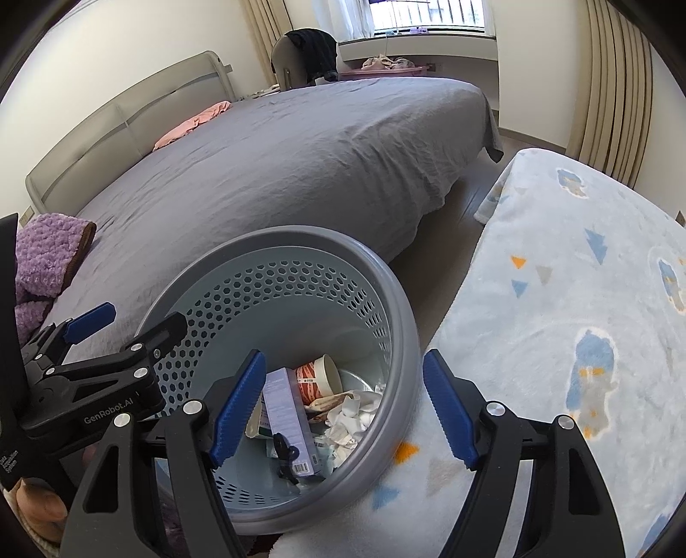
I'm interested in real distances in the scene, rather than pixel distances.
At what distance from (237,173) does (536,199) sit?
422 mm

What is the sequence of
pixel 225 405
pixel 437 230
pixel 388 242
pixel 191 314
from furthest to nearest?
pixel 437 230 > pixel 388 242 > pixel 191 314 > pixel 225 405

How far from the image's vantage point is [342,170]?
0.377m

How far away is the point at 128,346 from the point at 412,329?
0.162 m

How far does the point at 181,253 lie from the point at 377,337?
25.0 cm

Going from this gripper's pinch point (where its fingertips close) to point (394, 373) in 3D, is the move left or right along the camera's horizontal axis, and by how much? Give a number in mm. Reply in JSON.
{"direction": "right", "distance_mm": 26}

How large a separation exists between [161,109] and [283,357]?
2174 millimetres

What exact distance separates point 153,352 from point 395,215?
1.576 ft

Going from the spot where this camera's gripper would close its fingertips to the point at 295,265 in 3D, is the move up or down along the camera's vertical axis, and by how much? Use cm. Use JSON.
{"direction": "up", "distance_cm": 6.6}

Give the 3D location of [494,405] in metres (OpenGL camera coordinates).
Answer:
(0.049, -0.037, -0.071)

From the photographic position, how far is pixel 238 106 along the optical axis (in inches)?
52.78

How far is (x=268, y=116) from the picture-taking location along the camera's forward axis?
2.206 ft

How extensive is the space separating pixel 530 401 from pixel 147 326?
0.334 meters

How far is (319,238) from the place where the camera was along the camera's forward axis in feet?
0.760

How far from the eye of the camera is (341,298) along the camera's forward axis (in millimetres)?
277

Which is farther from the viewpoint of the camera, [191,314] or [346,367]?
[346,367]

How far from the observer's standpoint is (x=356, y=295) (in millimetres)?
247

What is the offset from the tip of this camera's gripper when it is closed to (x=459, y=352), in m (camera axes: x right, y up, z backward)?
(0.073, -0.002, -0.029)

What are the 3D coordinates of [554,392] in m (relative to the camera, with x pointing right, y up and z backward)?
(0.137, -0.065, -0.123)

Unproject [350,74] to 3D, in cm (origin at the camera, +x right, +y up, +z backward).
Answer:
(4.3, 185.6, -167.2)

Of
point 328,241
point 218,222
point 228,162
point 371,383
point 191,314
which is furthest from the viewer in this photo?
point 228,162

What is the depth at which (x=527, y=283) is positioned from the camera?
6.92 inches

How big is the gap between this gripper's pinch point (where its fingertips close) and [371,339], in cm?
14.6

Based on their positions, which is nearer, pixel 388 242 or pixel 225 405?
pixel 225 405

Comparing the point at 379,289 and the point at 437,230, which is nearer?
the point at 379,289

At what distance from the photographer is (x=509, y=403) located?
12.9 cm

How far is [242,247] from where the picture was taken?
262mm
